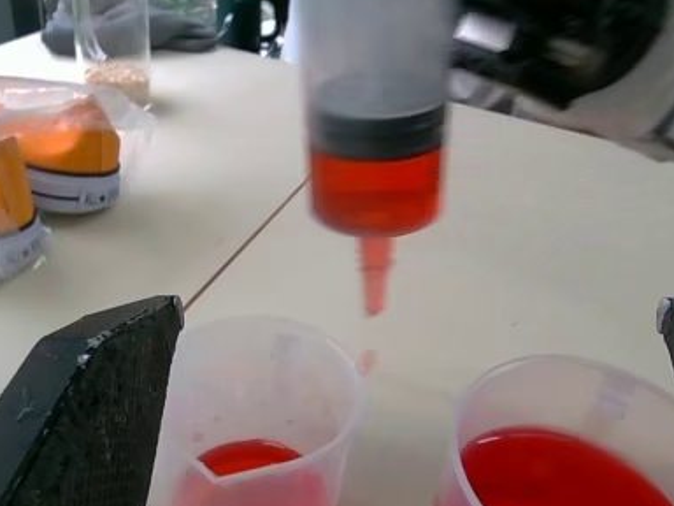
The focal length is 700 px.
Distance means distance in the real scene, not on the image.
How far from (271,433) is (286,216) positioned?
0.812 feet

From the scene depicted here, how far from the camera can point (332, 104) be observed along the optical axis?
0.586ft

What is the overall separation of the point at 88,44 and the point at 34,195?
0.205m

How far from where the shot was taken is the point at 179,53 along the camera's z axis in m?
0.768

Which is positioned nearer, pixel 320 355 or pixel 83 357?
pixel 83 357

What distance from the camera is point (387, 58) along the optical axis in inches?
6.71

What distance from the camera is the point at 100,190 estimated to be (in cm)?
46.2

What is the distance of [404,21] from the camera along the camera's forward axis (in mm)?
166

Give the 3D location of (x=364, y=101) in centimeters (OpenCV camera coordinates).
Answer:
(0.7, -3.8, 17.6)

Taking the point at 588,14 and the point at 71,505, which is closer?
the point at 71,505

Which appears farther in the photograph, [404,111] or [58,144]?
[58,144]

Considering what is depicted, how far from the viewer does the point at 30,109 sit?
0.411m

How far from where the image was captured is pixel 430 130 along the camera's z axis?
18.1 cm

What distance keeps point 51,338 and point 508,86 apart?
0.164 meters

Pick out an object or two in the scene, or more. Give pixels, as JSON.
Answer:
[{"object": "narrower cup", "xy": [253, 459]}]

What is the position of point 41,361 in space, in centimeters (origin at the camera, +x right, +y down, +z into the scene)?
(-3.2, 1.2, 7.5)

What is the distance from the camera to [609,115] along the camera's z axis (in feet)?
0.742

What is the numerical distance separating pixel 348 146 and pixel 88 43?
19.32 inches
